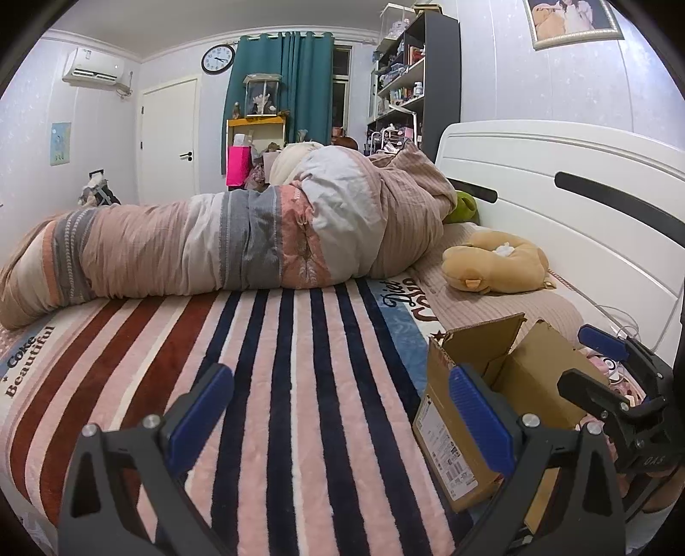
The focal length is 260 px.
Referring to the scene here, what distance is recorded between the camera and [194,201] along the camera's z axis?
1.904ft

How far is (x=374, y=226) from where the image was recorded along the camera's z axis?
590 mm

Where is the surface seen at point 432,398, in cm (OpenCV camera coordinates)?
(10.1, 12.3, 26.3)

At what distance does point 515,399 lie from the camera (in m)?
0.283

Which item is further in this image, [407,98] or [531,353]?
[407,98]

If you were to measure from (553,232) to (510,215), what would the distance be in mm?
218

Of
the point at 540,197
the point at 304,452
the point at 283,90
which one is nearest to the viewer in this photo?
the point at 304,452

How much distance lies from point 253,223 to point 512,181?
0.911 m

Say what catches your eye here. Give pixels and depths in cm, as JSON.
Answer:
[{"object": "tan plush toy", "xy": [497, 265], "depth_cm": 50.9}, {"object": "rolled duvet", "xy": [214, 248], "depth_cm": 54.8}, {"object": "striped blanket", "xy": [278, 342], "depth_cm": 48.9}, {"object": "headboard", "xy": [557, 193], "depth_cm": 57.6}]

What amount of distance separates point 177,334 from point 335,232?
1.363 feet

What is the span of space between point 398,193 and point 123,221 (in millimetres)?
717

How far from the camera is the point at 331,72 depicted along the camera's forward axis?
2.153m

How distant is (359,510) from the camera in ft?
0.713

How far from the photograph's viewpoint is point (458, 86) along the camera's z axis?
1.137 m

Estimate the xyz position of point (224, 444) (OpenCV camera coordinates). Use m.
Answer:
(-0.156, 0.206, 0.278)

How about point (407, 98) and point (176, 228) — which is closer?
point (176, 228)

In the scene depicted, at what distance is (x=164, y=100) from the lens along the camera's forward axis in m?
1.987

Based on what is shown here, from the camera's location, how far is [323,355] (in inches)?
18.34
